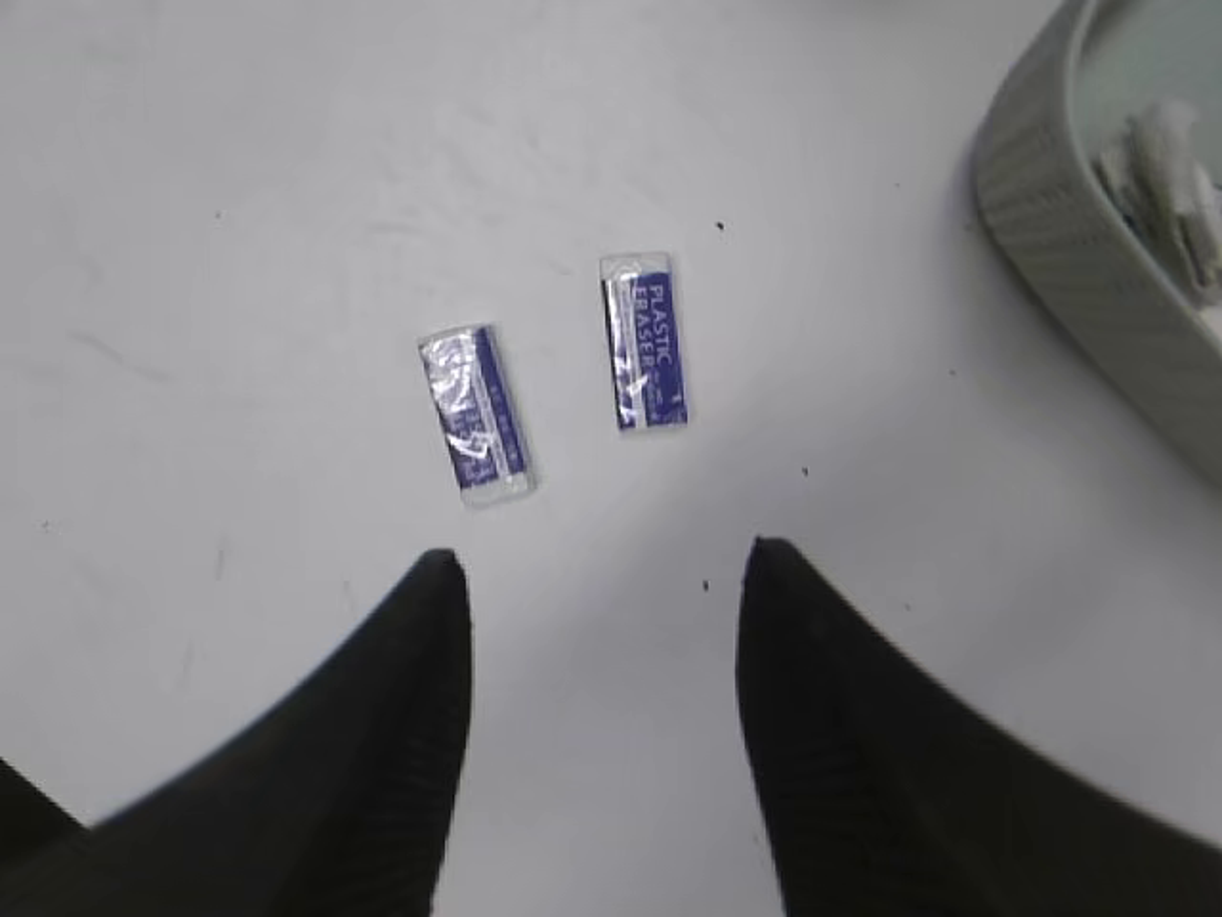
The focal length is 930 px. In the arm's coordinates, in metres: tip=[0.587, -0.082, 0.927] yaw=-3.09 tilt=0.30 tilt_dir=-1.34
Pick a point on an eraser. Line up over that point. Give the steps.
Eraser: at (482, 428)
Going straight down, the gripper lands at: (623, 441)
Error right in the image: about -0.039 m
Error up in the image: about 0.005 m
Image right, in the arm's axes = (cos(yaw), sin(yaw)) = (cos(-3.09), sin(-3.09)) = (-0.999, -0.052)
Image up, in the arm's axes = (-sin(yaw), cos(yaw)) = (0.052, -0.999)
Move = error right * image right + error up * image up = -0.039 * (-0.999, -0.052) + 0.005 * (0.052, -0.999) = (0.039, -0.003) m
Goal = tip + move = (0.587, -0.082) + (0.039, -0.003) = (0.626, -0.085) m
Distance to move = sqrt(0.039^2 + (-0.003)^2) = 0.039 m
Lined up before moving (within 0.02 m)? 0.039 >= 0.02, so no
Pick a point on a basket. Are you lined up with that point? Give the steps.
Basket: at (1104, 58)
Going straight down, the gripper lands at: (623, 441)
Error right in the image: about 0.131 m
Error up in the image: about 0.104 m
Image right, in the arm's axes = (cos(yaw), sin(yaw)) = (cos(-3.09), sin(-3.09)) = (-0.999, -0.052)
Image up, in the arm's axes = (-sin(yaw), cos(yaw)) = (0.052, -0.999)
Move = error right * image right + error up * image up = 0.131 * (-0.999, -0.052) + 0.104 * (0.052, -0.999) = (-0.125, -0.111) m
Goal = tip + move = (0.587, -0.082) + (-0.125, -0.111) = (0.462, -0.193) m
Distance to move = sqrt((-0.125)^2 + (-0.111)^2) = 0.167 m
Lined up (within 0.02 m)? 0.167 >= 0.02, so no
